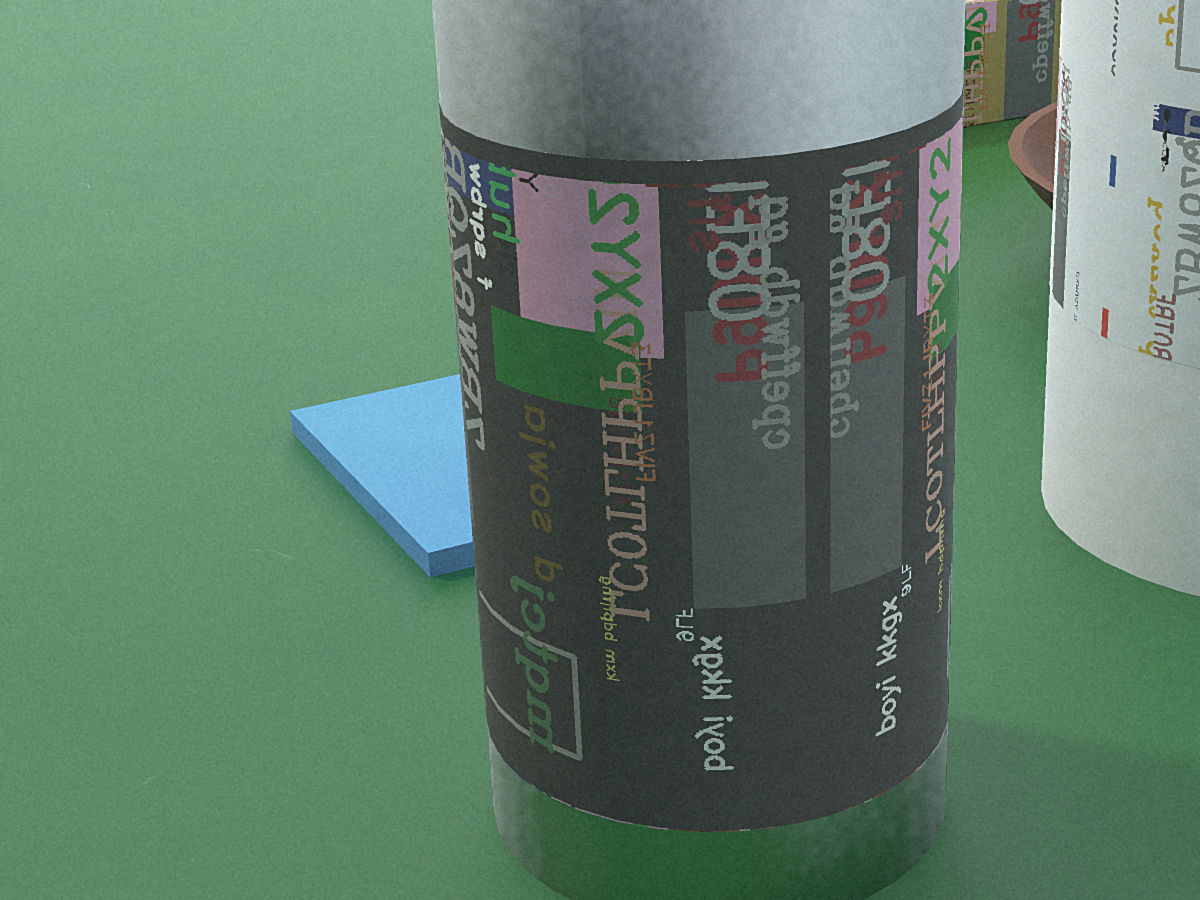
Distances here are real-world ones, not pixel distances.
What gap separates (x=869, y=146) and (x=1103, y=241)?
0.119 metres

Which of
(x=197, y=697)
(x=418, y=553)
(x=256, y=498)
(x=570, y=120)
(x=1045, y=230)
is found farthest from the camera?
(x=1045, y=230)

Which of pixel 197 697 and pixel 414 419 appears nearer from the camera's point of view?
pixel 197 697

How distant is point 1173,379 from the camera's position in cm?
33.8

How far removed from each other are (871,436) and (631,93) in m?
0.051

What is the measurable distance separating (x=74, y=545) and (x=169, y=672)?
55mm

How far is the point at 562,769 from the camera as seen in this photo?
0.890 feet

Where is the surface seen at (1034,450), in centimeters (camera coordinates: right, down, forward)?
(8.3, 0.0, 40.5)

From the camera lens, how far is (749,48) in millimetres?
226

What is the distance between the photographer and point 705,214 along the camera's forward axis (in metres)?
0.234

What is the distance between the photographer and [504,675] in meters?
0.276

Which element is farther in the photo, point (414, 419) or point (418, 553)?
point (414, 419)

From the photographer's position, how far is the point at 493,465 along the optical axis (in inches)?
10.35

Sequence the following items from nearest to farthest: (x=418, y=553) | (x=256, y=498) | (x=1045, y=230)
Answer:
(x=418, y=553) → (x=256, y=498) → (x=1045, y=230)

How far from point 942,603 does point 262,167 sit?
380mm

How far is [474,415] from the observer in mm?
265

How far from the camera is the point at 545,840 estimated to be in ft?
0.916

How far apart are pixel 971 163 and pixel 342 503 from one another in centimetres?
25.6

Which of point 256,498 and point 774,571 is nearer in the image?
point 774,571

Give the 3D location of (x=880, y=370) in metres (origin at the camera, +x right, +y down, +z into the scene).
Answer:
(0.033, -0.009, 0.248)

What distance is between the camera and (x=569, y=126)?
23.4 cm

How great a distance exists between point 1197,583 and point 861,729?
0.347ft

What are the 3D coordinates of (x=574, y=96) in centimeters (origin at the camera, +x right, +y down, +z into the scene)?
(-0.3, -3.9, 23.2)
